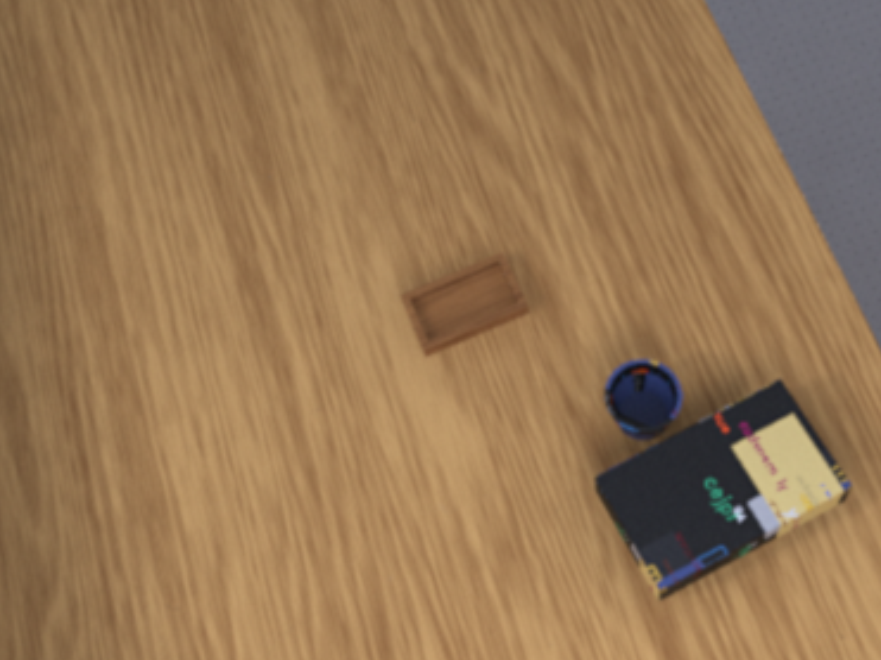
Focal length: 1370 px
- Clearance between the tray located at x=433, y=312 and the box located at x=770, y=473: 0.141 metres
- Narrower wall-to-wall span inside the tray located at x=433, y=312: 0.037 metres
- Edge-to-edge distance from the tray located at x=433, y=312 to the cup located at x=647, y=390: 0.090 metres
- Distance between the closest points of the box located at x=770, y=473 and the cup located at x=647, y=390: 0.007 metres
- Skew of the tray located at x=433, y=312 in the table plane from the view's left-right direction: 22 degrees
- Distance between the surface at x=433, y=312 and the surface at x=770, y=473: 0.271 metres
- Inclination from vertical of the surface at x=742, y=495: 90 degrees
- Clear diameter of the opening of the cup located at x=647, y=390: 0.046 metres
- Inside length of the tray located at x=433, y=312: 0.072 metres
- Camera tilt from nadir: 23 degrees
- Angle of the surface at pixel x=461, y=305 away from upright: 90 degrees
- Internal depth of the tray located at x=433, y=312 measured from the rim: 0.008 metres
